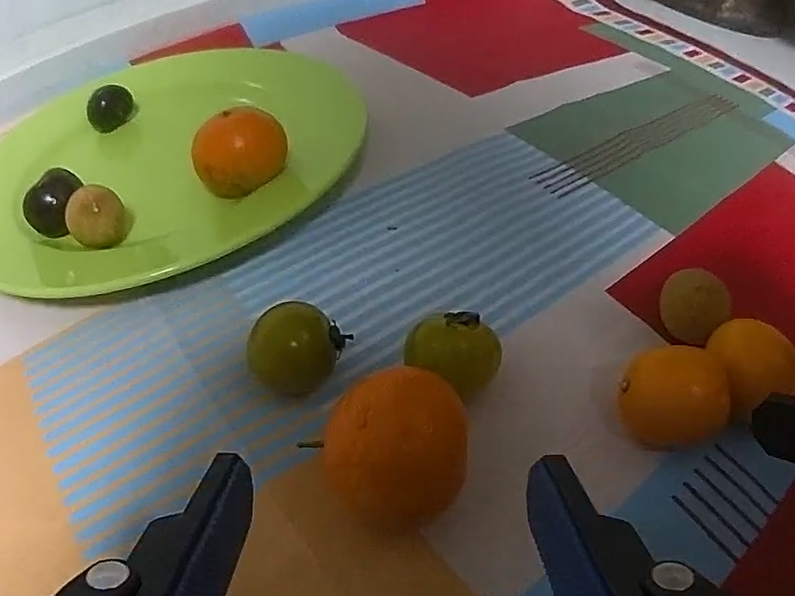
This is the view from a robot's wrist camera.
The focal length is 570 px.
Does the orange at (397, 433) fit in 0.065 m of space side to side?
yes
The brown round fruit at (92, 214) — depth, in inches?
Roughly 8.1 in from the viewpoint.
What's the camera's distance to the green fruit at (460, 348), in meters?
The depth is 0.160 m.
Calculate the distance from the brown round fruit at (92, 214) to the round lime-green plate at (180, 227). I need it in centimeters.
It comes to 3.8 cm.
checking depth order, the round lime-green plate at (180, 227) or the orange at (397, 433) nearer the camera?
The orange, I think.
